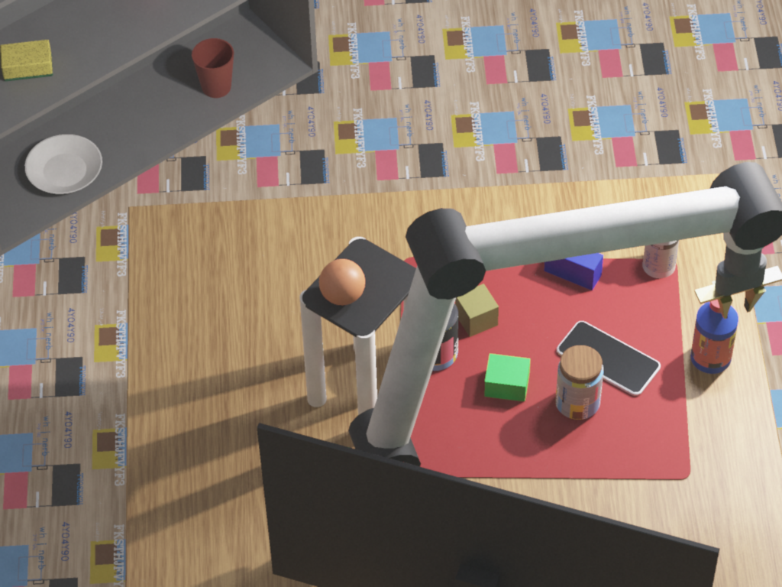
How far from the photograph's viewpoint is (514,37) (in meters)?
5.026

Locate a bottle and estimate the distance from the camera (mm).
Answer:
(713, 338), 3611 mm

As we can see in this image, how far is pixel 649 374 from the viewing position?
367.2cm

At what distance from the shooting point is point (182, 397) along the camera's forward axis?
367.2 cm

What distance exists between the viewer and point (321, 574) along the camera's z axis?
3320 millimetres

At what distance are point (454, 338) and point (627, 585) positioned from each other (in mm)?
686

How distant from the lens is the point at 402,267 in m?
3.480

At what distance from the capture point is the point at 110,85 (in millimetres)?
4940

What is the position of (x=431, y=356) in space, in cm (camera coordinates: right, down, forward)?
(5.5, 8.5, 319.2)

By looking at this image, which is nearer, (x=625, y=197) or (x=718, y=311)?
(x=718, y=311)

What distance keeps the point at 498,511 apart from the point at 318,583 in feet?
1.363

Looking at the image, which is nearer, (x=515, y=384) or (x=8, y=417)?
(x=515, y=384)

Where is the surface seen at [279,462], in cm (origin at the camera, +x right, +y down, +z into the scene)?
(-14.6, 22.2, 311.3)

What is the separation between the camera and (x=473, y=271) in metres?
3.045

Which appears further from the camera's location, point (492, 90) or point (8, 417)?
point (492, 90)

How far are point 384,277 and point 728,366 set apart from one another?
59.5 cm

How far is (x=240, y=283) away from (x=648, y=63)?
148.7 cm

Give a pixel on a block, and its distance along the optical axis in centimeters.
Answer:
(578,269), 375.6 centimeters

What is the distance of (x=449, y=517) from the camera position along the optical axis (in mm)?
3085
